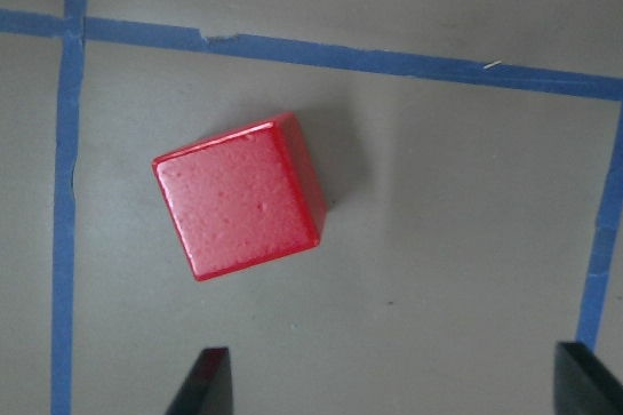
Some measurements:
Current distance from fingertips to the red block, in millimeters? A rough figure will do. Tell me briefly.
76 mm, roughly.
